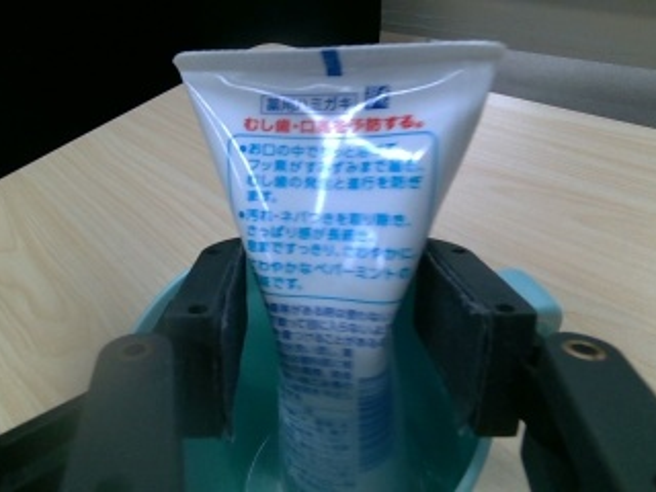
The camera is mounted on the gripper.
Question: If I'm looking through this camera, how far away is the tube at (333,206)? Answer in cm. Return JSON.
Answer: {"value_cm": 8.1}

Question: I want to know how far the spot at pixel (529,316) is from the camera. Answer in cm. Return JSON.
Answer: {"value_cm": 7.3}

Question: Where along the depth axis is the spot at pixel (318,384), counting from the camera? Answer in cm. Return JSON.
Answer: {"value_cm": 9.0}

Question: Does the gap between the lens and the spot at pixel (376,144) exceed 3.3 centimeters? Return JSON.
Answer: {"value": true}

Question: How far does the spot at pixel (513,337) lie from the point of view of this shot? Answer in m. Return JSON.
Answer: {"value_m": 0.073}

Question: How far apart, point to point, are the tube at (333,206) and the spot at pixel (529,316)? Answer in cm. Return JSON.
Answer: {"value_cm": 3.7}

